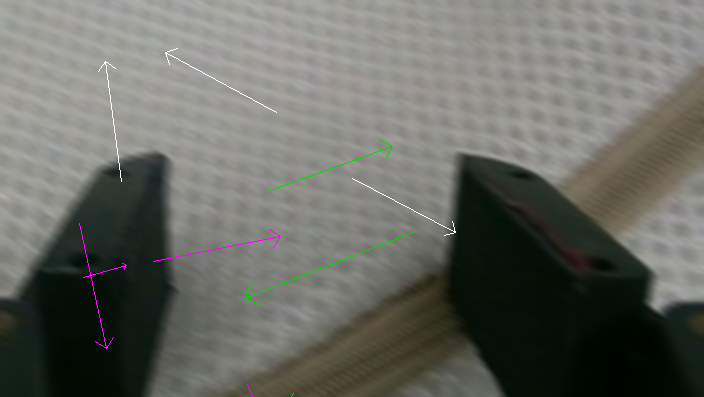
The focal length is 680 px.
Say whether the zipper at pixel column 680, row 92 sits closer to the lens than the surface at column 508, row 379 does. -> No
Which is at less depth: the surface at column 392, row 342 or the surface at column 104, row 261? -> It looks like the surface at column 104, row 261 is nearer.
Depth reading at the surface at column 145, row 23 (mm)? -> I'd estimate 149mm.
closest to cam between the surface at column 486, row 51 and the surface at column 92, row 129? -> It's the surface at column 92, row 129.
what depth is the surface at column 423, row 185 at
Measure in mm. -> 126mm, roughly.
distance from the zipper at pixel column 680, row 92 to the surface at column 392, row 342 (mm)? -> Looks like 84mm.
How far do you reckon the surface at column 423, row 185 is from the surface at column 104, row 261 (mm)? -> About 69mm, straight-line.
